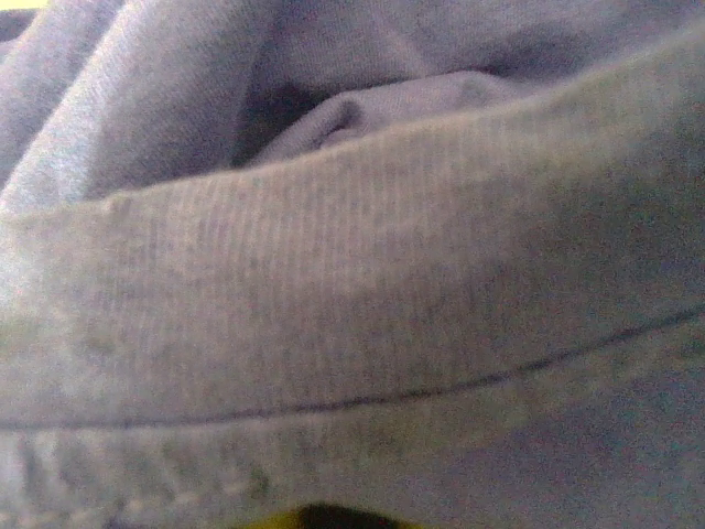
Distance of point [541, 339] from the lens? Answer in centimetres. 7.0 cm
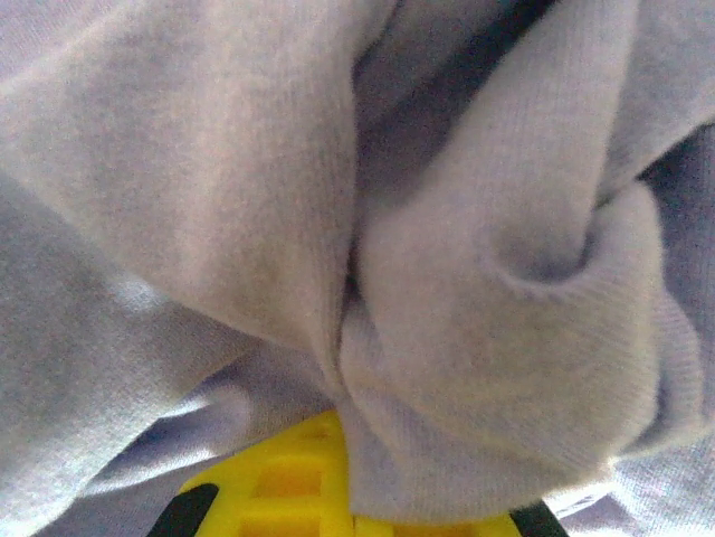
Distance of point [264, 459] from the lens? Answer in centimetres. 7.1 cm
